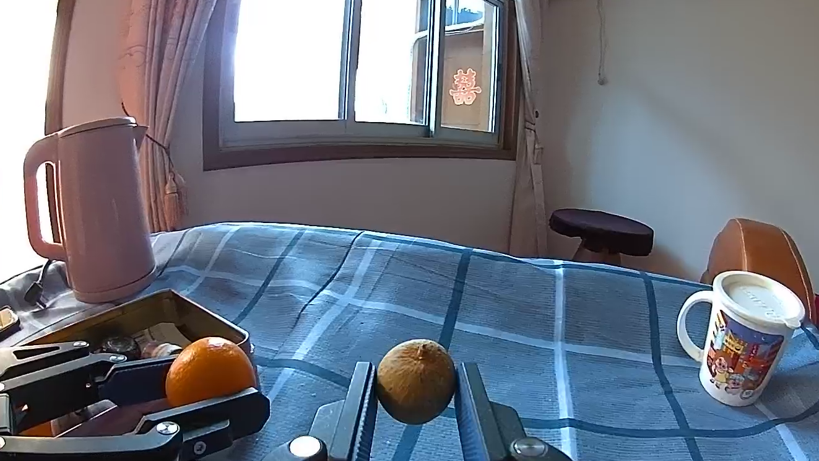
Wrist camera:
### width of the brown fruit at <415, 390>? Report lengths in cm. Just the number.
2.4

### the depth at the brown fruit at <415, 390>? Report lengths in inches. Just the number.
4.1

